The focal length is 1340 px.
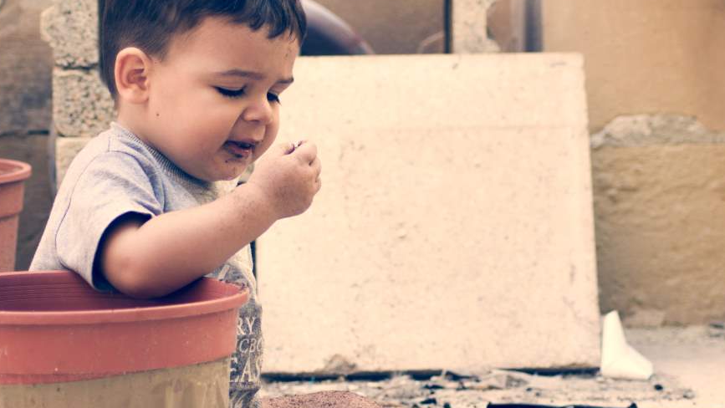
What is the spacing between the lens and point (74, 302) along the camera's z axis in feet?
6.54

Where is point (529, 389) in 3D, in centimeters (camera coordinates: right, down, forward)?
(40, 44, 321)

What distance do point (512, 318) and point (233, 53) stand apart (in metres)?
1.57

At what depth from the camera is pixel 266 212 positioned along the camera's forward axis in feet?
6.09

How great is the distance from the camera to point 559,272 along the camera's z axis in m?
3.42

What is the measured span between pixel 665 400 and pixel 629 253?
0.78m

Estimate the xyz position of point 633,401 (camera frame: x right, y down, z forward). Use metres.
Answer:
(0.62, 0.45, 3.06)

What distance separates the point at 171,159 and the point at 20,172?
130 cm

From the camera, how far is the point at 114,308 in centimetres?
201

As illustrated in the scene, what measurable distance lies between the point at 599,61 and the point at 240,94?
193cm

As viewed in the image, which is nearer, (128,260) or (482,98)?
(128,260)

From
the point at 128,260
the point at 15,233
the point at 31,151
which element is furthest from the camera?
the point at 31,151

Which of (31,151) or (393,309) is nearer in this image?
(393,309)

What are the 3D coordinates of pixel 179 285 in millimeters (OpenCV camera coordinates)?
(-257, 114, 1883)

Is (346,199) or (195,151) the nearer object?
(195,151)

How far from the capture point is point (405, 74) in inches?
139

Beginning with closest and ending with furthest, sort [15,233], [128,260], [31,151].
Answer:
1. [128,260]
2. [15,233]
3. [31,151]

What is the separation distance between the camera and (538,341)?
3.37 meters

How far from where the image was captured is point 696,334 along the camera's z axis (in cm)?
376

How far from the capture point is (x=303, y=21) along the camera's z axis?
2.16 meters

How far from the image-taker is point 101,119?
3.52 metres

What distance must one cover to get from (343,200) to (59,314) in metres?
1.76

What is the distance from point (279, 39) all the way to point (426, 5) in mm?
2868
